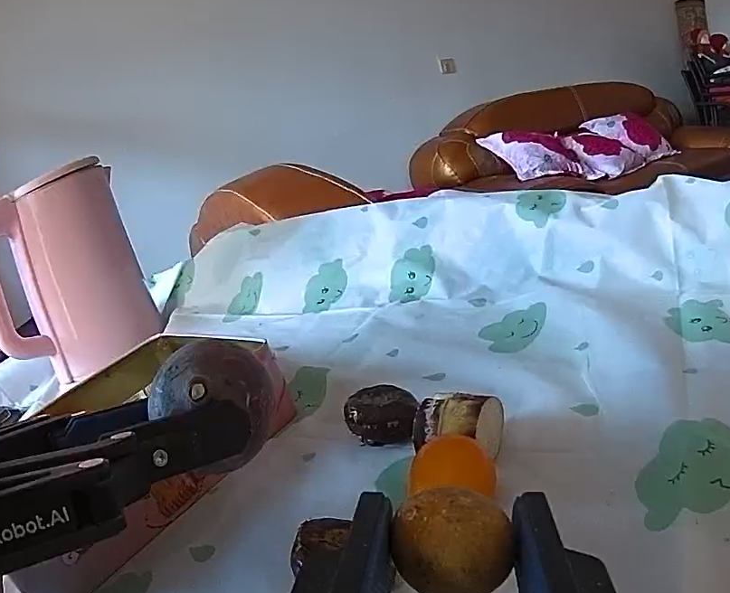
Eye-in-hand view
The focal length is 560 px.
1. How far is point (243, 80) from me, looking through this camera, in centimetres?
It's about 252 centimetres away.
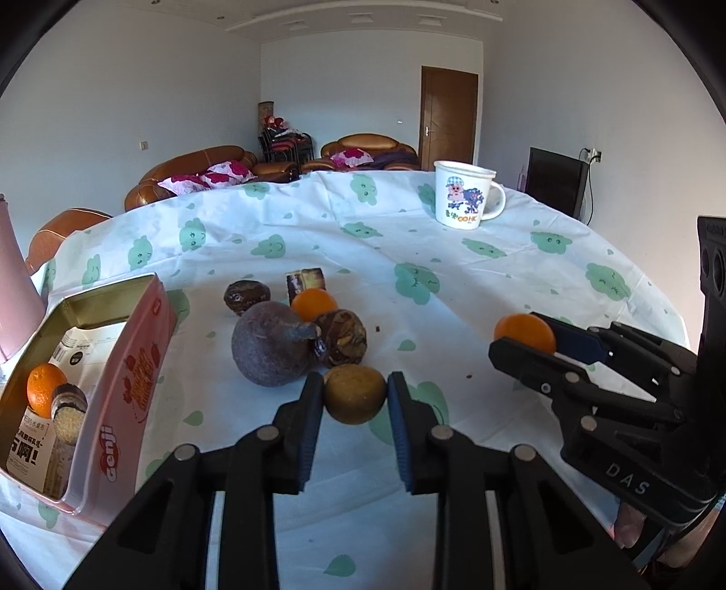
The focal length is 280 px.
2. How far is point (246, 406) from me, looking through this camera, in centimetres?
It's about 15 centimetres away.
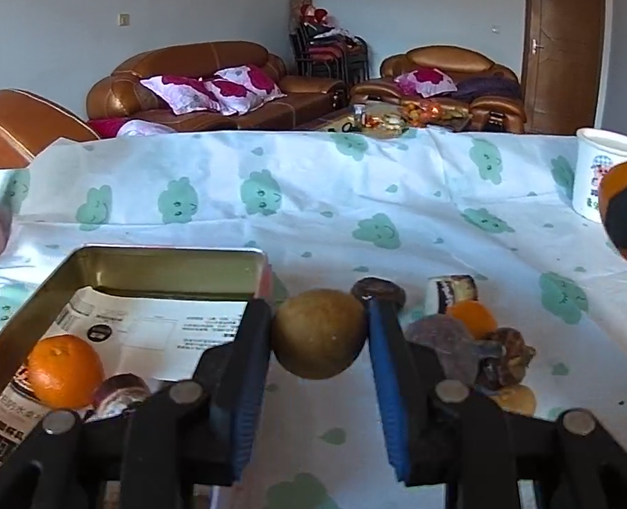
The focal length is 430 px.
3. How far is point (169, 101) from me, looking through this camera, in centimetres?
It's about 235 centimetres away.
